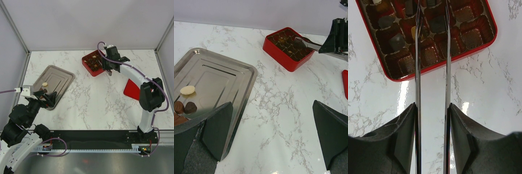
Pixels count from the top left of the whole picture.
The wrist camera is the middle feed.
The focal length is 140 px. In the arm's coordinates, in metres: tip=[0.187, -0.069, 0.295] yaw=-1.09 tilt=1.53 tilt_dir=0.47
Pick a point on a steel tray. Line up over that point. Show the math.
Steel tray: pixel (220, 72)
Spot straight below the gripper: (243, 158)
Error right in the picture ≈ -0.113 m
Error up in the picture ≈ 0.274 m
Picture right, in the arm's axes = (cos(yaw), sin(yaw)) = (cos(-1.09), sin(-1.09)) = (0.462, -0.887)
Picture up, in the arm's axes = (-sin(yaw), cos(yaw)) = (0.887, 0.462)
Move = error right · picture right + error up · picture up = -0.113 · (0.462, -0.887) + 0.274 · (0.887, 0.462) = (0.191, 0.227) m
Goal = tip + move = (0.187, -0.069) + (0.191, 0.227) = (0.378, 0.158) m
Distance to move = √(0.191² + 0.227²) = 0.297 m
Lined up before moving (within 0.02 m)? 0.297 ≥ 0.02, so no
